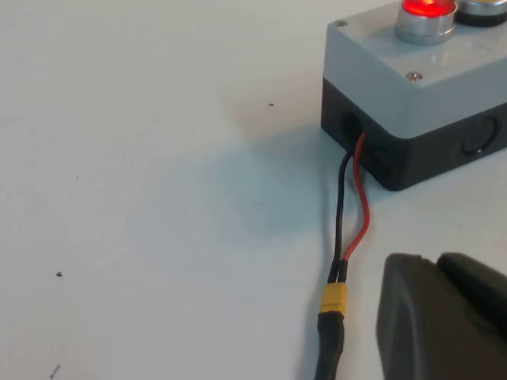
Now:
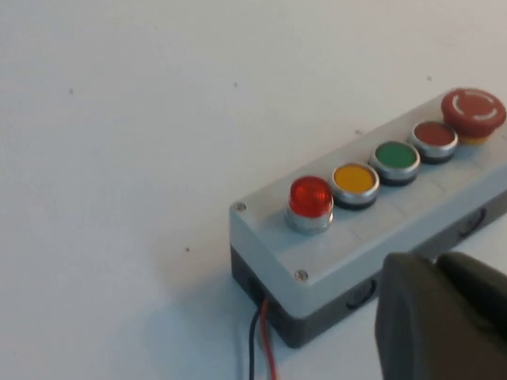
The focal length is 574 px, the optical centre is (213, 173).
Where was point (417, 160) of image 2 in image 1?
out of view
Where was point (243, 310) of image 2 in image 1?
[331, 157]
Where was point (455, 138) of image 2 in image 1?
out of view
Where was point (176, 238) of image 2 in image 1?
[259, 95]
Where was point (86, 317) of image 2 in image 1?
[156, 154]
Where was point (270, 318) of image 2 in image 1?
[365, 164]
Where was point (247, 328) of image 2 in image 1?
[336, 170]
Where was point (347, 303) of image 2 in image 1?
[462, 146]
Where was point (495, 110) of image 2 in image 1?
out of view
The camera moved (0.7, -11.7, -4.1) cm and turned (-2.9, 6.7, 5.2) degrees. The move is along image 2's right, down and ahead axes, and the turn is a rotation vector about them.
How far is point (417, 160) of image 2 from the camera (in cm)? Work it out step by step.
Match in image 1: out of view, so can't triangulate
Depth by eye ≈ 33.9 cm
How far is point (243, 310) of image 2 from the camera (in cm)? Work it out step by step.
Match in image 1: (331, 157)
Lens distortion: small
Corrected for the turn = (331, 157) rotated by (2.9, -6.7, -5.2) degrees = (260, 121)
Disparity in y = 121 − 310 = -189 px
Pixels from centre = 121 − 173 = -52 px
Depth = (focal length × move down − pixels from centre × move ahead) ÷ disparity = (574 × (-11.7) − (-52) × (-4.1)) ÷ (-189) = (-6715.8 − 213.2) ÷ (-189) = -6929 ÷ (-189) = 36.7 cm
